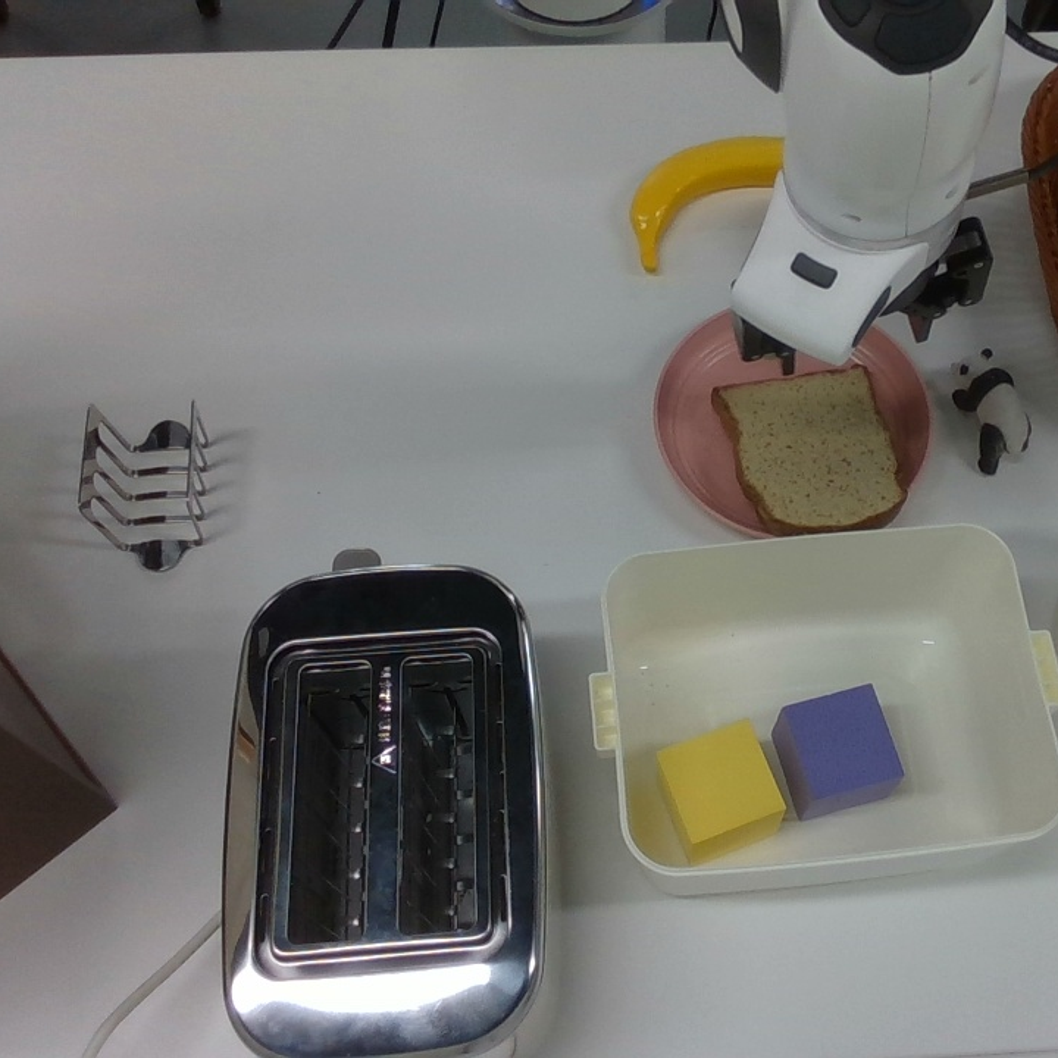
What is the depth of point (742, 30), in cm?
55.8
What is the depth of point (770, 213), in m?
0.616
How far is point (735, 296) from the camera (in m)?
0.622
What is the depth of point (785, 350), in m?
0.773
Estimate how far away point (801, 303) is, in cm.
61.2
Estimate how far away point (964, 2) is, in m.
0.481
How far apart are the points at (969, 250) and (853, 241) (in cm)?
14.6
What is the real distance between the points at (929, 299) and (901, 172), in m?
0.225
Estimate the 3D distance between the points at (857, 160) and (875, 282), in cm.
8.2
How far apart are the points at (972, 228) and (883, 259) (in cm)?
14.2
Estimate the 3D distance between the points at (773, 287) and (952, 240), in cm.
15.8
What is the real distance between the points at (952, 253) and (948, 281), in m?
0.050
